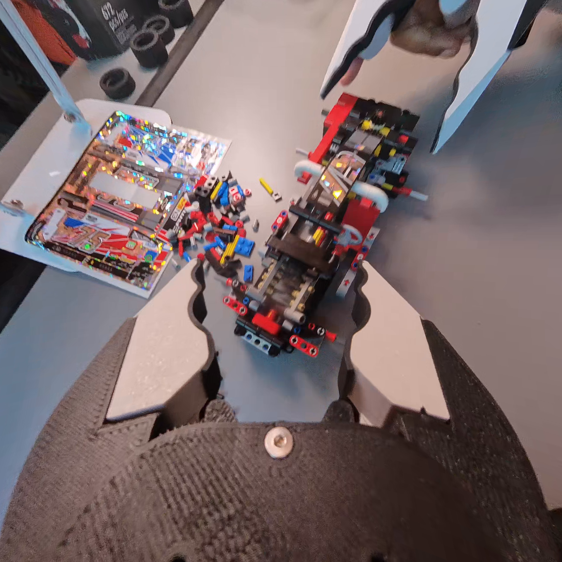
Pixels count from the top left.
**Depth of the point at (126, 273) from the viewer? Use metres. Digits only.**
0.242

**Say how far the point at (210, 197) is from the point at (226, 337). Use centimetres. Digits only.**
14.8

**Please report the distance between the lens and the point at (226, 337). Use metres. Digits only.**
0.215

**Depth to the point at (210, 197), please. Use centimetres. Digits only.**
25.3

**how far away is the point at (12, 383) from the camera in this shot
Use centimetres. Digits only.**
22.5

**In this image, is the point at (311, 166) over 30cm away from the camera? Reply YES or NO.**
NO

